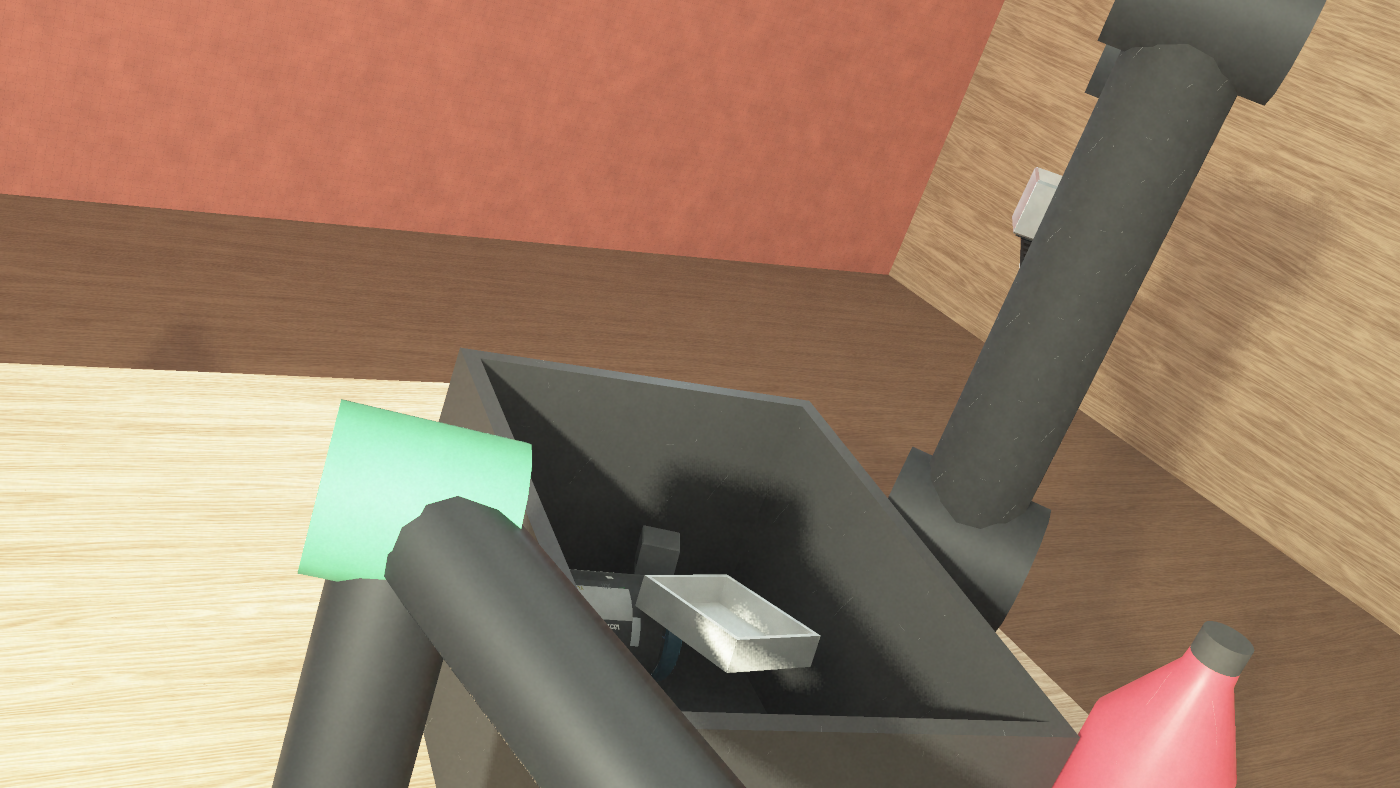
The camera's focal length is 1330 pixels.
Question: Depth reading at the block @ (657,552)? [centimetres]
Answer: Roughly 104.7 centimeters

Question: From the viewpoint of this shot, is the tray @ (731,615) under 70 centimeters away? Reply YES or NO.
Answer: NO

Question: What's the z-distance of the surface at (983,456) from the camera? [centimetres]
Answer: Roughly 98.2 centimeters

